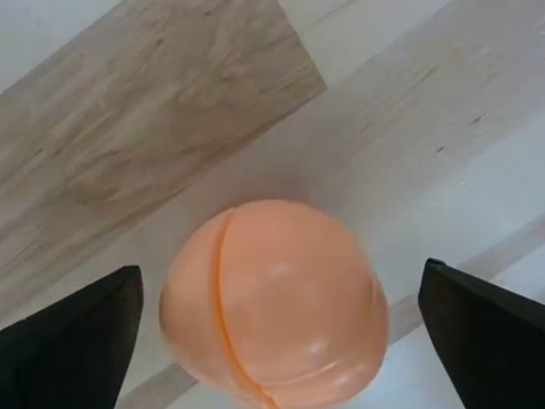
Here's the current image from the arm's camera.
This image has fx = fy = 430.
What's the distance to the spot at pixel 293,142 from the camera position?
About 0.119 m from the camera.
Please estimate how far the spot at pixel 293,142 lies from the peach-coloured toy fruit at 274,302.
Around 0.050 m.
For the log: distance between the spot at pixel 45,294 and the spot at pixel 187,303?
~0.056 m
